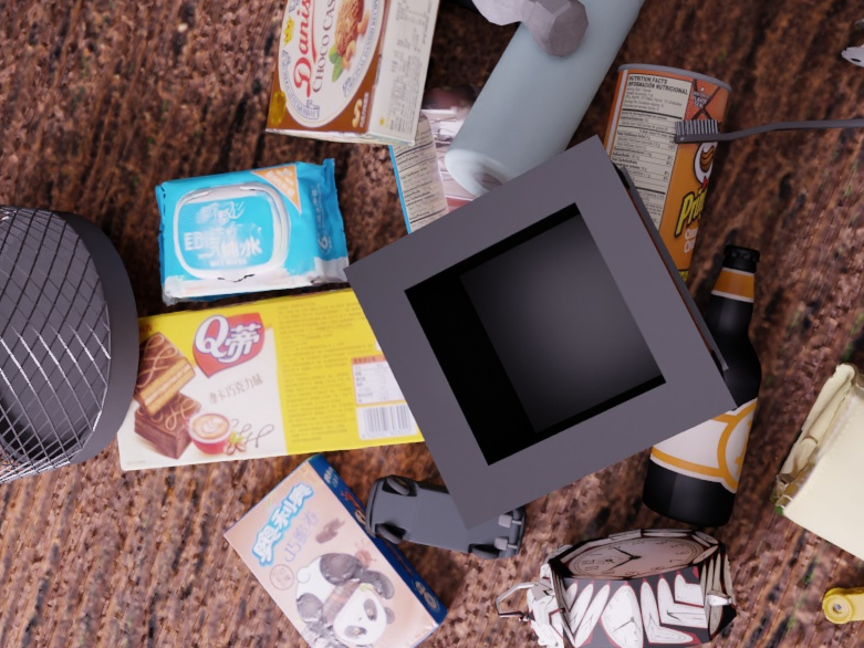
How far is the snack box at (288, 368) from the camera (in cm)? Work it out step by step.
Edges: (116, 445), (409, 410)
True size ≈ 21.2 cm
Apparent size = √((409 − 116)² + (445 − 410)²) = 295 px
Focal length ≈ 1020 px
Distance from the camera = focal length × true size ÷ apparent size = 1020 × 21.2 ÷ 295 = 73.3 cm
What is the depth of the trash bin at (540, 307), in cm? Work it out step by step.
Edges: (478, 197), (608, 467)
True size ≈ 16.5 cm
Apparent size = √((608 − 478)² + (467 − 197)²) = 300 px
Distance from the camera = focal length × true size ÷ apparent size = 1020 × 16.5 ÷ 300 = 56.1 cm
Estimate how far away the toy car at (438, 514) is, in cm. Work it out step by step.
Edges: (366, 501), (523, 539)
True size ≈ 11.4 cm
Apparent size = √((523 − 366)² + (539 − 501)²) = 162 px
Distance from the camera = focal length × true size ÷ apparent size = 1020 × 11.4 ÷ 162 = 71.8 cm
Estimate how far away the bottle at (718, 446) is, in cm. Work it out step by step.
Edges: (746, 247), (682, 521)
True size ≈ 18.7 cm
Apparent size = √((746 − 682)² + (521 − 247)²) = 281 px
Distance from the camera = focal length × true size ÷ apparent size = 1020 × 18.7 ÷ 281 = 67.9 cm
